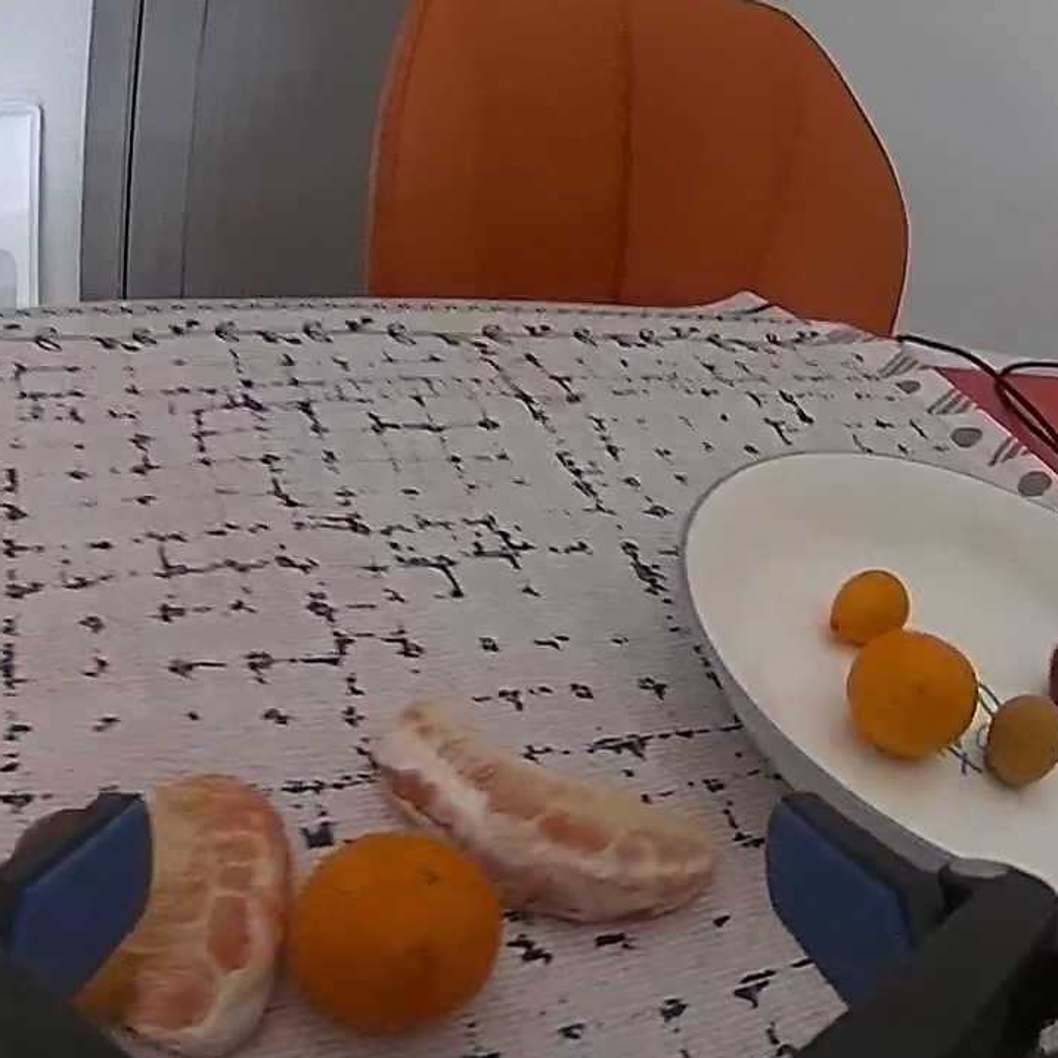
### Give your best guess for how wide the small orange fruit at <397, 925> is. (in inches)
1.6

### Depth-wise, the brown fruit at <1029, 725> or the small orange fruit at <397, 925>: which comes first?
small orange fruit

